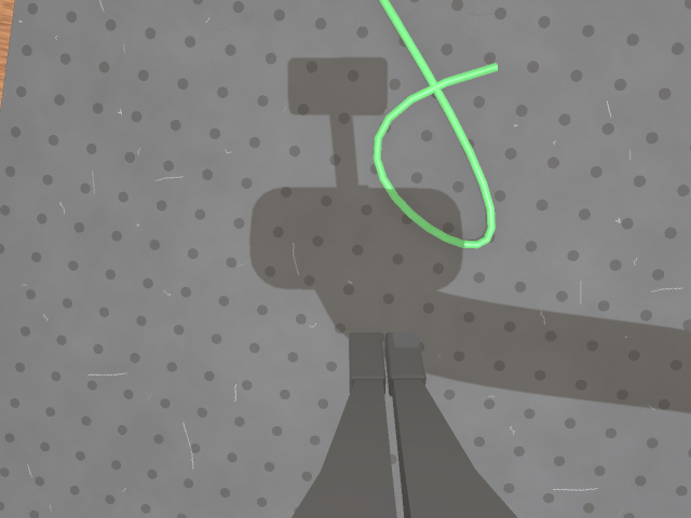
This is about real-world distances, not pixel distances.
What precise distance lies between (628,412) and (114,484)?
16.42 inches

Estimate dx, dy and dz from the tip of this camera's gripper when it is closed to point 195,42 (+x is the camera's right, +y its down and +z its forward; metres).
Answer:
(-0.122, -0.184, 0.250)

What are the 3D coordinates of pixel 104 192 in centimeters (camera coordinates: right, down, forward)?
(-19.0, -5.2, 39.7)

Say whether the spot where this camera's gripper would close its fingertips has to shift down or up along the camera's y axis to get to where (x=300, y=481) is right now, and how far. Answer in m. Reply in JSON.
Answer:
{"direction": "down", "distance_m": 0.160}

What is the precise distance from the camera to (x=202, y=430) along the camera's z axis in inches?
16.18

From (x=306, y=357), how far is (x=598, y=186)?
0.255m

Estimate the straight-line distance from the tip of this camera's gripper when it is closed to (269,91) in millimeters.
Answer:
297

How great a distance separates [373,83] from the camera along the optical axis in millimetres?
372

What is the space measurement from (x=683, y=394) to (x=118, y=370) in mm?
442

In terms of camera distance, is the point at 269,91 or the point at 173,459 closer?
the point at 269,91

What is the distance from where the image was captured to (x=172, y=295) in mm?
401

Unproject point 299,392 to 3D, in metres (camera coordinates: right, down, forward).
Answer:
(-0.037, 0.106, 0.401)

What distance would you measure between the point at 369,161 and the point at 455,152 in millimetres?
63

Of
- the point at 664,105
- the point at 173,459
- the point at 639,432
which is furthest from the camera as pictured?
the point at 173,459

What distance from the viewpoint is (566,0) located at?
0.357 m

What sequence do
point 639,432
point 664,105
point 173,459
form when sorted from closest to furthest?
point 664,105 → point 639,432 → point 173,459

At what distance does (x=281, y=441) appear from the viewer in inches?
16.02

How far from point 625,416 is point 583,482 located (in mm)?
62

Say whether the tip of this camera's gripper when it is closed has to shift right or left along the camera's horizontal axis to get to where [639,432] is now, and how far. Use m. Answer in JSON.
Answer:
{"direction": "right", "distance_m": 0.215}

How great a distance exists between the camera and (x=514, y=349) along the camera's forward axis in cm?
38.5

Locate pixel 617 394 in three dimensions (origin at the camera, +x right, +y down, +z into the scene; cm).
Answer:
(20.6, 10.3, 38.3)

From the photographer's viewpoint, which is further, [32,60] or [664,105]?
[32,60]

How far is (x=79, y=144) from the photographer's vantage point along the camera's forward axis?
39.4 cm

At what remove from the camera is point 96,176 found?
0.396 meters

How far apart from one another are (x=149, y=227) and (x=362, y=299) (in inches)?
6.96

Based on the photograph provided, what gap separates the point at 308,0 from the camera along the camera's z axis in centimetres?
37.0
